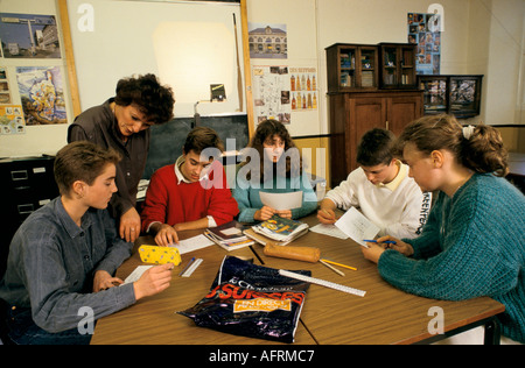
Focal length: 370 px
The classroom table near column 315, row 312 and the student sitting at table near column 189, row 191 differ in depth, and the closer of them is the classroom table.
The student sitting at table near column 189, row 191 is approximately 0.5 m in width.
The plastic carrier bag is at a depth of 1.1 m.
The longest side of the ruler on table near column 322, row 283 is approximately 0.3 m.
